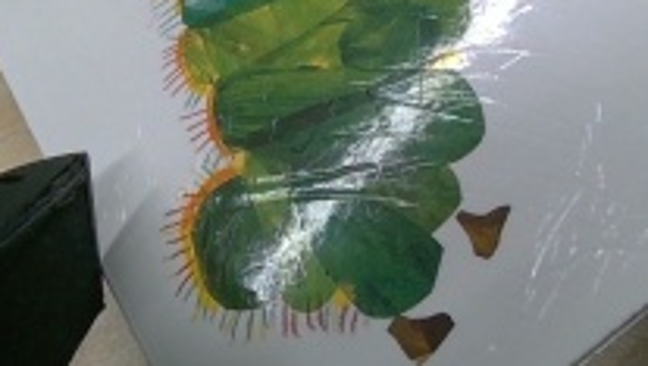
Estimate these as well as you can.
[INFO] Euclidean distance the surface at (89, 220) to the surface at (533, 339) (cm): 5.6
[INFO] lens-to-surface at (89, 220) distance (cm): 8.8
[INFO] the surface at (183, 295) to the surface at (508, 179) dist (cm): 4.3
[INFO] distance from camera to the surface at (508, 179) (cm): 7.5
[INFO] the surface at (183, 295) z-depth (cm): 8.7
[INFO] the surface at (129, 264) observed depth (cm): 9.2
[INFO] lens-to-surface at (26, 229) distance (cm): 7.4
[INFO] the surface at (533, 339) z-depth (cm): 7.1
